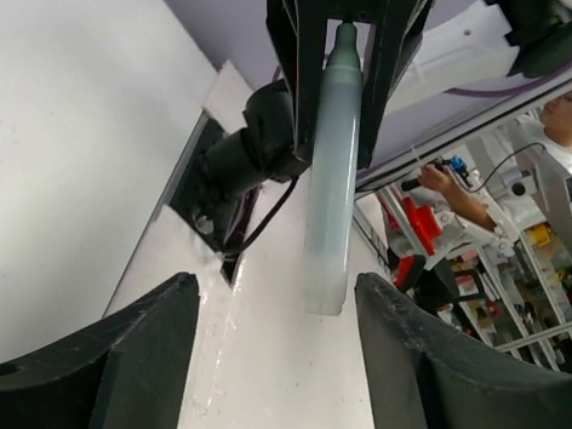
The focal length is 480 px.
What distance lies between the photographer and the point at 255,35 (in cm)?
73.6

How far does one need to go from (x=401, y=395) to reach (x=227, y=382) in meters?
0.34

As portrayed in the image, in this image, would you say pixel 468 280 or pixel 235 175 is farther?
pixel 468 280

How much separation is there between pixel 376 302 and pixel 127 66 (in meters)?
0.46

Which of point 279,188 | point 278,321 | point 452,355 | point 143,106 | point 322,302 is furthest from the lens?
point 279,188

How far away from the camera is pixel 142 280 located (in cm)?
37.0

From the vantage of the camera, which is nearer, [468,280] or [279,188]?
[279,188]

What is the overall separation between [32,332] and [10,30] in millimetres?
238

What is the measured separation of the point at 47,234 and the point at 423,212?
133.7cm

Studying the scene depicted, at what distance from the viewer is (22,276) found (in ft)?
0.92

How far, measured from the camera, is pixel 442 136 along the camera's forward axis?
788 mm

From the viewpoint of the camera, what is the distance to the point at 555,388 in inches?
1.64

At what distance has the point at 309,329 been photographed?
591 millimetres

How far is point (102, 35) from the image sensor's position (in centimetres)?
47.6

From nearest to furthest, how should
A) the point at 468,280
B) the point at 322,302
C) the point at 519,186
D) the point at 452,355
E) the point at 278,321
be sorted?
the point at 452,355
the point at 322,302
the point at 278,321
the point at 519,186
the point at 468,280

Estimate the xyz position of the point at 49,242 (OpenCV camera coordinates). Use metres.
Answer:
(-0.154, 0.019, 0.310)

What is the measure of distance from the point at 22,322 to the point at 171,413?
19.2cm

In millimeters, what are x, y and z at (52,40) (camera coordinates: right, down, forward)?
(-198, -147, 407)

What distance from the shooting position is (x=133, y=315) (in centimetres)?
10.4

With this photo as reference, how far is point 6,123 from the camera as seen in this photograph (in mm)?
324

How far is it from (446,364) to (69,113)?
0.38m

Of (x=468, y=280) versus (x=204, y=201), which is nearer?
(x=204, y=201)

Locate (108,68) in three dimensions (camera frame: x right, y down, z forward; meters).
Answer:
(-0.171, -0.140, 0.461)
